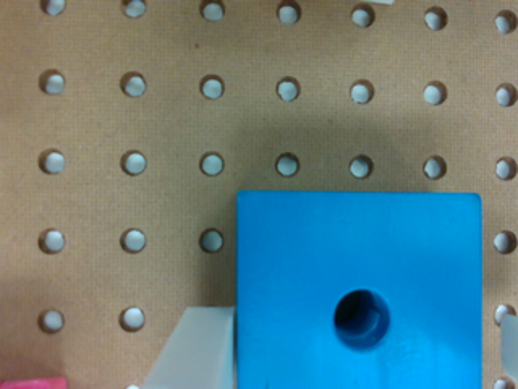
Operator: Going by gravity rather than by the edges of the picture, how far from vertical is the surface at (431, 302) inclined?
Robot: about 82 degrees
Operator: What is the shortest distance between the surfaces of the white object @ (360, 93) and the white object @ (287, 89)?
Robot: about 0.02 m
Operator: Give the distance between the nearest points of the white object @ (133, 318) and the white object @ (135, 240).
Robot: about 0.02 m
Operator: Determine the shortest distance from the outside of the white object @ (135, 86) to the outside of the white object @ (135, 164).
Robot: about 0.02 m
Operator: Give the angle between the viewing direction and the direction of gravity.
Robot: about 5 degrees
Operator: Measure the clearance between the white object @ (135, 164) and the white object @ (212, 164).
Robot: about 0.02 m
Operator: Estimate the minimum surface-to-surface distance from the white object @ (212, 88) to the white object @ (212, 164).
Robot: about 0.02 m
